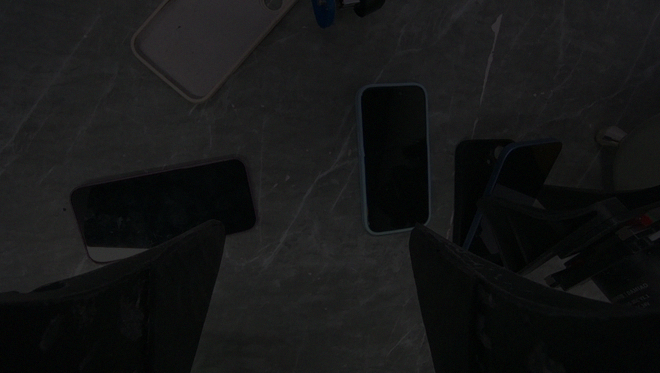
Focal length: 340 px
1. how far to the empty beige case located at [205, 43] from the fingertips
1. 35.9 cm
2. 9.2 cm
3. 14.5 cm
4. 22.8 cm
4.
